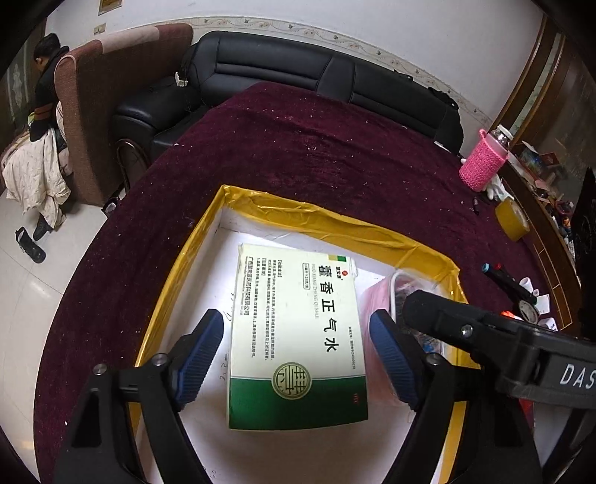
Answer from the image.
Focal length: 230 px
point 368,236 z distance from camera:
18 centimetres
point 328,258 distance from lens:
14 centimetres
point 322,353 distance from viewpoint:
10 centimetres
